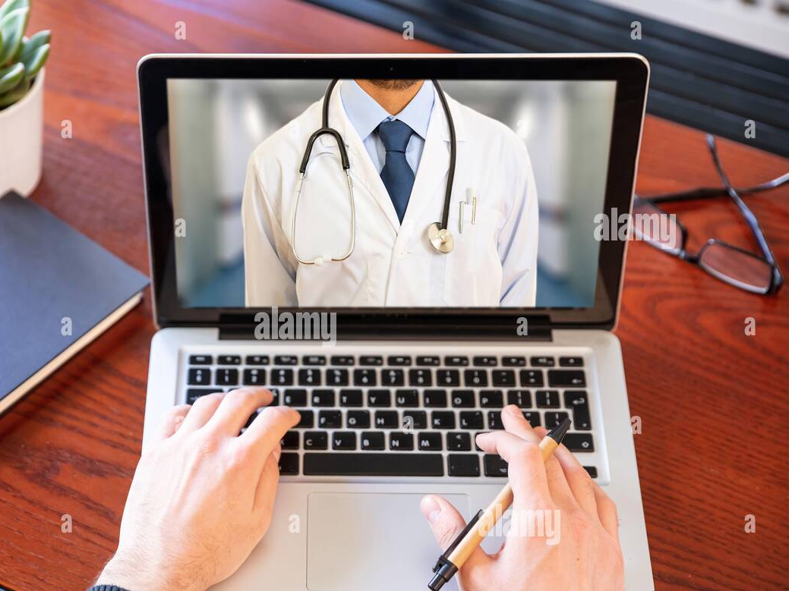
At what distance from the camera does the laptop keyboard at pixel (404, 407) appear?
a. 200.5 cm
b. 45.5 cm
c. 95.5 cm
c
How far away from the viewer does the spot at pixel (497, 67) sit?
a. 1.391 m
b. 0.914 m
b
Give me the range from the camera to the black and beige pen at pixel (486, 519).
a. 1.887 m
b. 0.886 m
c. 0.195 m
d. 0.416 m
b
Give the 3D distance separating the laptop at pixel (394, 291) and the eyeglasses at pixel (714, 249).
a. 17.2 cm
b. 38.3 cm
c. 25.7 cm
c
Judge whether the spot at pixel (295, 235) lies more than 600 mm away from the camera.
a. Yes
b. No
a
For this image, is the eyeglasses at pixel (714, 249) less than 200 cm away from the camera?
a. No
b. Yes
b
